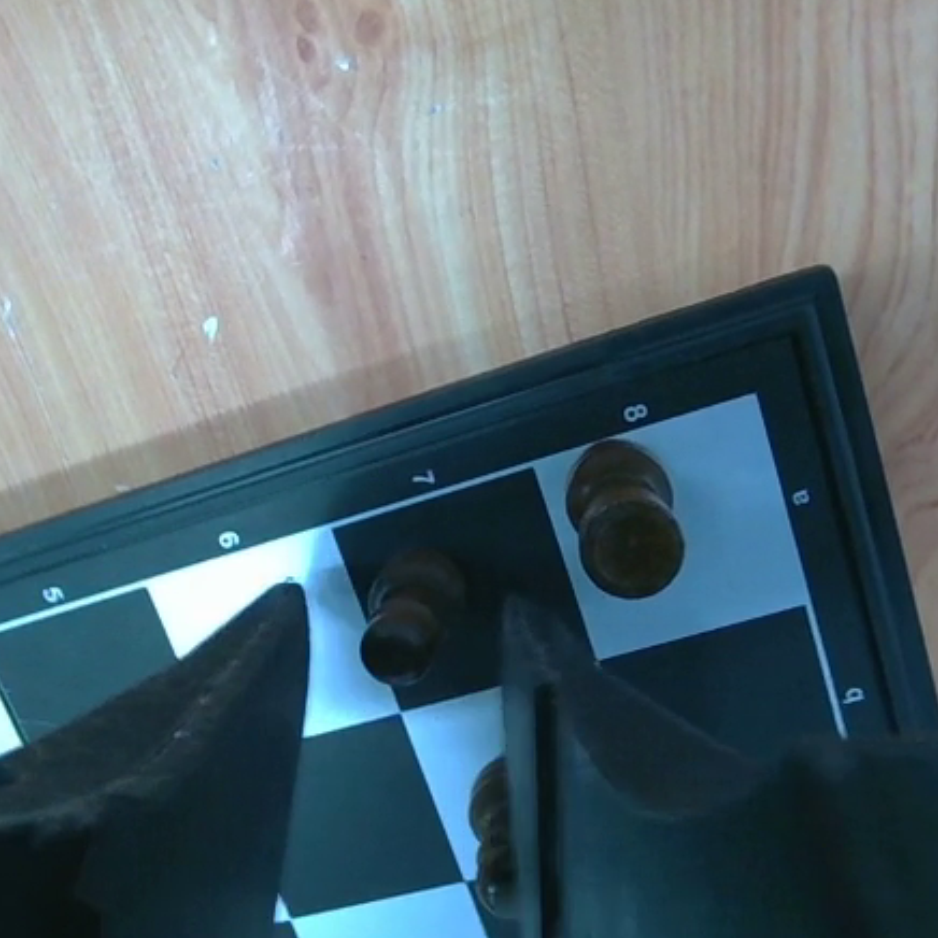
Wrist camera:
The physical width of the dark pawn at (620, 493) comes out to 12 millimeters.
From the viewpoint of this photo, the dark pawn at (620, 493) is 124 millimeters away.
